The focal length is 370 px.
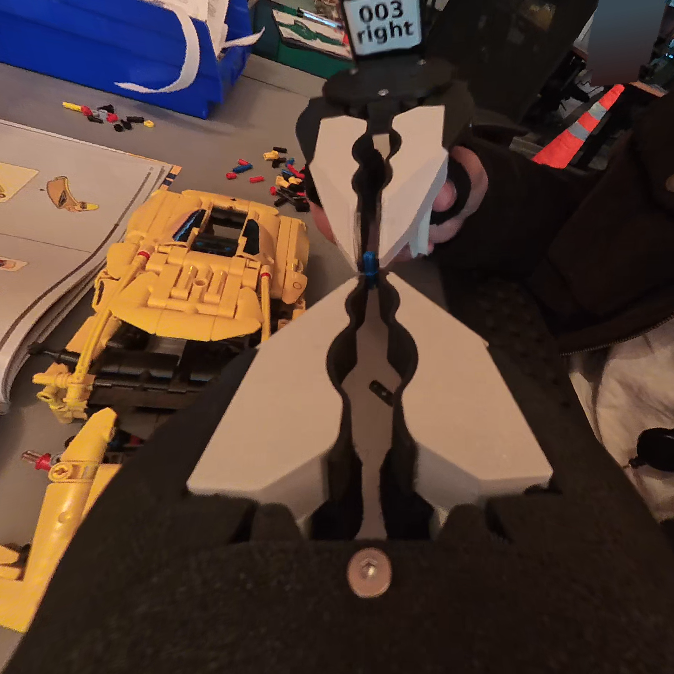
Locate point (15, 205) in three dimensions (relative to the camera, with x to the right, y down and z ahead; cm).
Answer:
(-23.4, -9.9, 30.0)

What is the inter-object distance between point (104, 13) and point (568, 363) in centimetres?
56.4

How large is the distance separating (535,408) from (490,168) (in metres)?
0.298

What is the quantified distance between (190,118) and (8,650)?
1.534 ft

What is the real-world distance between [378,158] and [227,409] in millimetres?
180

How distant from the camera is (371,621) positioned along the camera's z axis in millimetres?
48

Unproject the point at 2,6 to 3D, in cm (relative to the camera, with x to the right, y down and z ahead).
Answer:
(-31.3, -31.6, 37.2)

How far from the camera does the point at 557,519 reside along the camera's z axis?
0.058 m

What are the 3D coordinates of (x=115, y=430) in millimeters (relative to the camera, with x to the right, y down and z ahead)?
(-101, 42, 191)

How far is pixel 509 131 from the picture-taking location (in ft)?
2.607

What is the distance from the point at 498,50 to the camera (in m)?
0.980

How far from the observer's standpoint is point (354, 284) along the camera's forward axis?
4.83 inches

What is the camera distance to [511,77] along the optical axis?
0.965 meters

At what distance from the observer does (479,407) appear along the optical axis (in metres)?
0.077

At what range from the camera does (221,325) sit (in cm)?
19.5

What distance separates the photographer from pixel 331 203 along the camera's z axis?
152mm

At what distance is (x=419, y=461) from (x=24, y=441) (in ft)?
0.728

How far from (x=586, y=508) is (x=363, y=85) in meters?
0.218
